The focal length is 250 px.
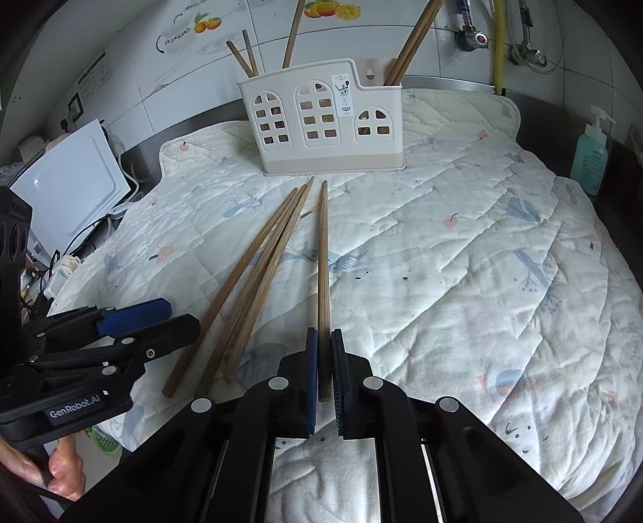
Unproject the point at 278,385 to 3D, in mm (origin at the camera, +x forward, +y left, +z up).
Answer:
(77, 14, -38)

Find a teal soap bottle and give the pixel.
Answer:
(591, 156)

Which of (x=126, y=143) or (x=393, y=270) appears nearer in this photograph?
(x=393, y=270)

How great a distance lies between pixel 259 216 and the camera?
0.815 ft

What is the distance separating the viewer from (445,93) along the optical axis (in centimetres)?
30.9

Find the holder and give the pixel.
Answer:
[325, 121]

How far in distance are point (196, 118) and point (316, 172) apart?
1.165 ft

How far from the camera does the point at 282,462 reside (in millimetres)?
96

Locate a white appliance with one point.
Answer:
(68, 188)

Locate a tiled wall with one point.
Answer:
(462,70)

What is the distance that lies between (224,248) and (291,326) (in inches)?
4.59

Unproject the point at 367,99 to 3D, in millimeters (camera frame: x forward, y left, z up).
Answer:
(217, -51, 189)

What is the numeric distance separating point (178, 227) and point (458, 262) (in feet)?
1.007

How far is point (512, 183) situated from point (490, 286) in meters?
0.190

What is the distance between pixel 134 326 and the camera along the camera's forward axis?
13.6cm

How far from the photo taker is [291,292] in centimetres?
17.2

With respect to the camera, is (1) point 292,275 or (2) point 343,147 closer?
(1) point 292,275

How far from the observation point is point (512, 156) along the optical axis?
28.0 centimetres

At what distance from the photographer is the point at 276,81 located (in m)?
0.216

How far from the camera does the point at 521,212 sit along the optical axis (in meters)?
0.184

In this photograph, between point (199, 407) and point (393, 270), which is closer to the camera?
point (199, 407)
